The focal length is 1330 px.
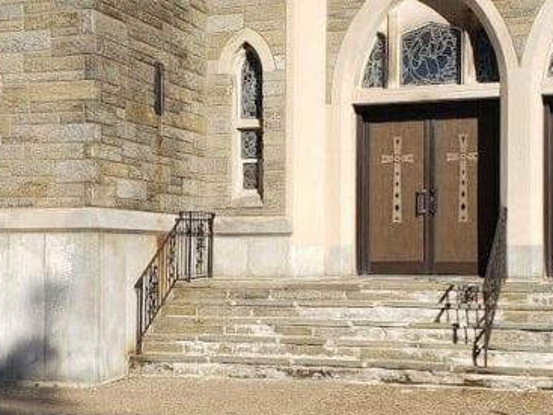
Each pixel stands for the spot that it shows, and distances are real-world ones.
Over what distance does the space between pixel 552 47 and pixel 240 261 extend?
4370 millimetres

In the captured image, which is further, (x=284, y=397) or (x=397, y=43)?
(x=397, y=43)

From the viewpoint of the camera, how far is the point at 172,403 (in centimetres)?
1145

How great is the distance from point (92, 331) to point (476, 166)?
568cm

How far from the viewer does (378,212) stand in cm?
1660

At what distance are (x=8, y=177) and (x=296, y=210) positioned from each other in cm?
405

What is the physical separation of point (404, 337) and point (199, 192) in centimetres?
386

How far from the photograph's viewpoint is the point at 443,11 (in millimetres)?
16273

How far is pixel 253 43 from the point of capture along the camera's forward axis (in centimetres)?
1600

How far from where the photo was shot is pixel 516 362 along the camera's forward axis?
12.3 metres

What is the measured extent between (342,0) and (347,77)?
918 mm

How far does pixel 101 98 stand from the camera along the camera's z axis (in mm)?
13097

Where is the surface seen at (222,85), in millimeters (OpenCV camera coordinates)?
(-653, -1459, 16018)

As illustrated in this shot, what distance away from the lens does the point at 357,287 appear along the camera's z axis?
45.2 ft

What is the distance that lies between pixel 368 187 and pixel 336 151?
2.22 ft

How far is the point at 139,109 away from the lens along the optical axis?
1417cm

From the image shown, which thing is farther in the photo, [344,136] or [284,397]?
[344,136]

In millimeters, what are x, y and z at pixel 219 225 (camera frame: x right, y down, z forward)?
(-687, 217, 15943)

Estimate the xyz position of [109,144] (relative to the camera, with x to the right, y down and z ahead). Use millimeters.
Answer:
(-1673, -633, 13297)

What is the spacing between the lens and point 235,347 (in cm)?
1331
